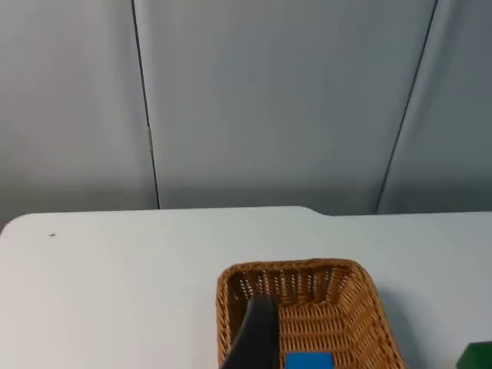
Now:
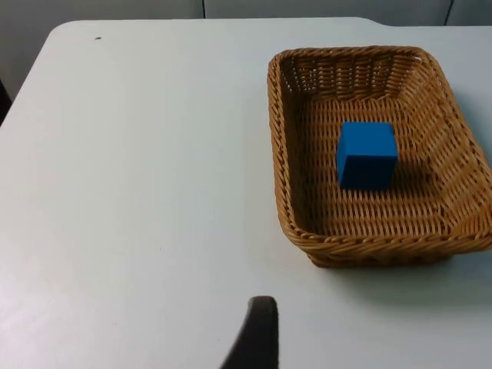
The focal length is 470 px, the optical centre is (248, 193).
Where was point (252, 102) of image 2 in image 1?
[202, 308]
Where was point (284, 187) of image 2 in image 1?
out of view
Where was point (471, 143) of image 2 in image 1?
out of view
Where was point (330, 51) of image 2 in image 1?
[274, 265]
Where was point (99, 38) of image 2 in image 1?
[53, 234]
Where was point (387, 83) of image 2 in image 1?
[327, 290]
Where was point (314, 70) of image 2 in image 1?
[259, 280]
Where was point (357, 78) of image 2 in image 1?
[299, 286]
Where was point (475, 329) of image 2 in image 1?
out of view
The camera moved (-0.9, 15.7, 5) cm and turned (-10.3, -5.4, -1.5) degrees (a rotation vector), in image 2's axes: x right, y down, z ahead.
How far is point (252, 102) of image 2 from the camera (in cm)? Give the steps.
Same point in image 1: (202, 308)
Lens distortion: small
With the camera's turn undone = (202, 308) rotated by (10.3, 5.4, 1.5) degrees = (245, 220)
Disparity in y = 220 - 102 = 118 px
Pixels from centre = 220 - 193 = 27 px
Depth = (focal length · move down - pixels from centre · move ahead) / disparity = (470 · 15.7 - 27 · 5) / 118 = (7379 - 135) / 118 = 7244 / 118 = 61.4 cm
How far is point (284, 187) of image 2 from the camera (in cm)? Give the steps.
Same point in image 1: out of view, so can't triangulate
Depth ≈ 43.6 cm
